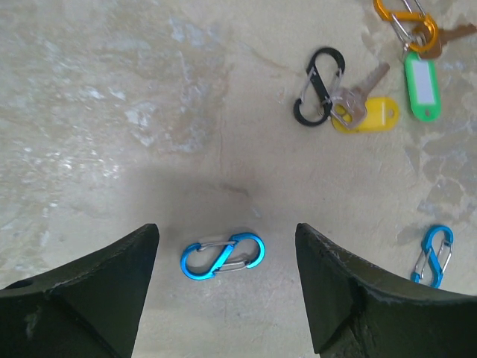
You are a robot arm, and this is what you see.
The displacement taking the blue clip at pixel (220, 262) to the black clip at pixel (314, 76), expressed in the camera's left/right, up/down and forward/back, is 5.7cm right, 11.3cm up and 0.0cm forward.
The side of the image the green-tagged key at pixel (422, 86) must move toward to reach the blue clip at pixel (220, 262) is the left.
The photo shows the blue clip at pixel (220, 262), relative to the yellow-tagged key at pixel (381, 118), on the left.
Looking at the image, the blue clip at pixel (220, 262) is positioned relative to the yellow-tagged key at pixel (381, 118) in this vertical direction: down.
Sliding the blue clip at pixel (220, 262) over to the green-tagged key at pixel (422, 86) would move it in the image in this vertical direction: up.
